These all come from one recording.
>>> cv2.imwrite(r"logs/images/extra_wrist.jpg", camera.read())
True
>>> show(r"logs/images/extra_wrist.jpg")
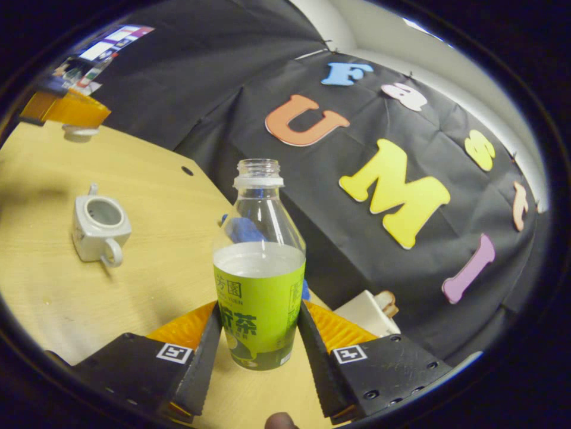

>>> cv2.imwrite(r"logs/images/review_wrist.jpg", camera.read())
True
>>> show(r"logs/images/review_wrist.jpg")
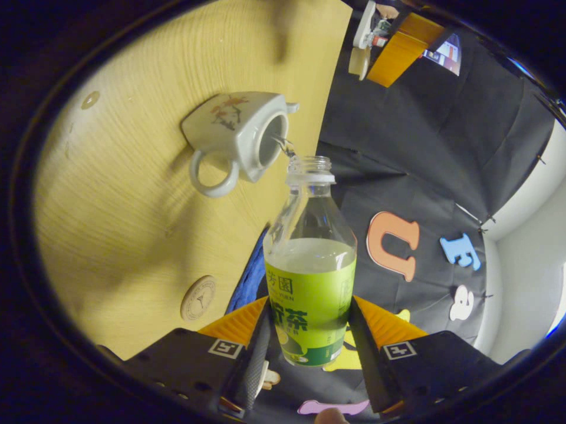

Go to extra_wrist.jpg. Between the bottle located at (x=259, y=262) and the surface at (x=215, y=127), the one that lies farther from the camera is the surface at (x=215, y=127).
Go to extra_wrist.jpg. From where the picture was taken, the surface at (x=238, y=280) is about 98 mm away.
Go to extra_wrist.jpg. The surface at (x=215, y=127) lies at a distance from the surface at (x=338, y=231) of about 778 mm.
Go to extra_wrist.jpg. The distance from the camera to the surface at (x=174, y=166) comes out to 603 mm.
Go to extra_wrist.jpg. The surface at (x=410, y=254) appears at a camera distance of 534 mm.
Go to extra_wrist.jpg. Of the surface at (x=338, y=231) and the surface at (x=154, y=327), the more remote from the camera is the surface at (x=338, y=231).
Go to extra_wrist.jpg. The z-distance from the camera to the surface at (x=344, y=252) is 588 mm.
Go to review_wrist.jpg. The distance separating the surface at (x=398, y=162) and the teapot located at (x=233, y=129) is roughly 1025 mm.
